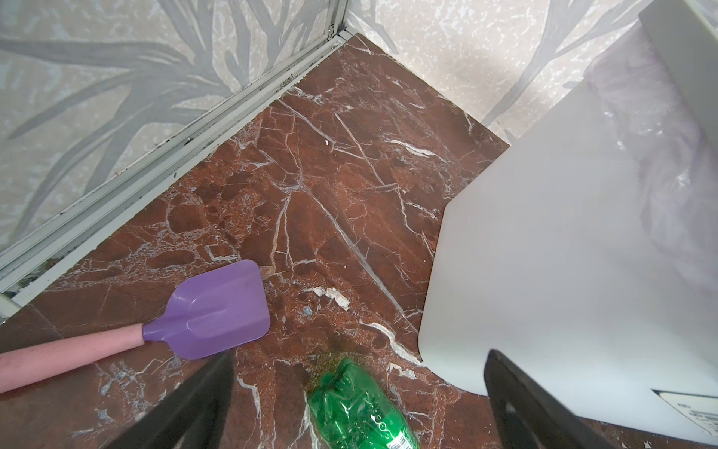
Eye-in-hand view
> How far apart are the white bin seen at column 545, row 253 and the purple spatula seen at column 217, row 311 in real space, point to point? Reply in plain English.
The distance separating the white bin seen at column 545, row 253 and the purple spatula seen at column 217, row 311 is roughly 28.3 centimetres.
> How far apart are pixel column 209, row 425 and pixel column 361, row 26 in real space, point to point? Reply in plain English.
The distance separating pixel column 209, row 425 and pixel column 361, row 26 is roughly 66.1 centimetres.
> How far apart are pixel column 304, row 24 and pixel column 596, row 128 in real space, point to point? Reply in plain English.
The distance separating pixel column 304, row 24 and pixel column 596, row 128 is roughly 50.8 centimetres.
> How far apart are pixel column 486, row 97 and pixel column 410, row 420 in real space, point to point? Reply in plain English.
The distance separating pixel column 486, row 97 and pixel column 410, row 420 is roughly 56.4 centimetres.
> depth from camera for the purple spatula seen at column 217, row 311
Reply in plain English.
From where the picture was taken, the purple spatula seen at column 217, row 311 is about 24.1 centimetres away.
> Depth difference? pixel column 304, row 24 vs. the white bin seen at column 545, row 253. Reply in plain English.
Behind the white bin seen at column 545, row 253, at a greater camera distance, sits pixel column 304, row 24, by 30.3 centimetres.
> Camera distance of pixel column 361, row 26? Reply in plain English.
The distance between the lens and pixel column 361, row 26 is 54.9 centimetres.
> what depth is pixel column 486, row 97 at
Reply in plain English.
Measured from the camera, pixel column 486, row 97 is 53.5 centimetres away.
